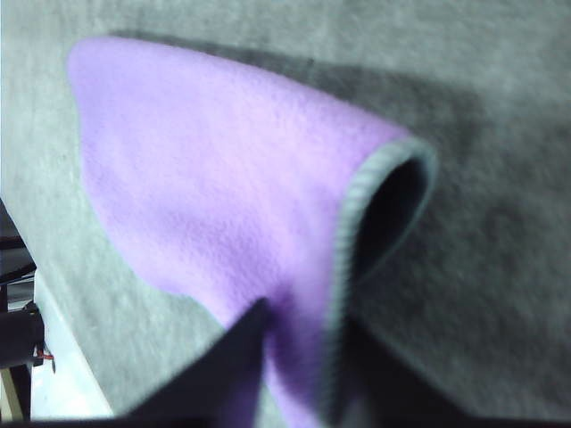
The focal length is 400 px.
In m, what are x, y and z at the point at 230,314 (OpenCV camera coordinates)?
(-0.022, 0.036, 0.144)

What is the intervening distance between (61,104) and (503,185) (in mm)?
363

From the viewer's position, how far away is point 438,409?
6.9 cm

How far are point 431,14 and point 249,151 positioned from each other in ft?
0.215

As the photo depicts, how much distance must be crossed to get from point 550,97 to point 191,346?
18.2cm

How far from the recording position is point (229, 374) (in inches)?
3.14

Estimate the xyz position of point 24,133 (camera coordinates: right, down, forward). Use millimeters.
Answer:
(-305, -91, 461)

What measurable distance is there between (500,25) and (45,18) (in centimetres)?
41.4

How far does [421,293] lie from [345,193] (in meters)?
0.038

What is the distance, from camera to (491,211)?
92 millimetres

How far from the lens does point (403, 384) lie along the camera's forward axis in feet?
0.249

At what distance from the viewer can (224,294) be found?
0.480ft

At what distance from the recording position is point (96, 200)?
9.63 inches

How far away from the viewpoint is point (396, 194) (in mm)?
101

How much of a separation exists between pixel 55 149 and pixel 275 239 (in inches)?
12.80

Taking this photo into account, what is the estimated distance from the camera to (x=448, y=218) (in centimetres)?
10.0

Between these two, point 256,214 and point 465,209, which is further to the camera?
point 256,214

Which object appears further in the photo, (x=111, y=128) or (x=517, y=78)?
(x=111, y=128)

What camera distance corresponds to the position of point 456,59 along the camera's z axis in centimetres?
9.6

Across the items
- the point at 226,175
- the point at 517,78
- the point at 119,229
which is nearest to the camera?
the point at 517,78

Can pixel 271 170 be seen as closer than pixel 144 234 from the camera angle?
Yes

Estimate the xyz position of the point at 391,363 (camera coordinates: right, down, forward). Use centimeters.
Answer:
(2.0, 3.1, 8.4)

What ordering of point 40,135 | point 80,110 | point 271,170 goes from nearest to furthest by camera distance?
point 271,170 < point 80,110 < point 40,135
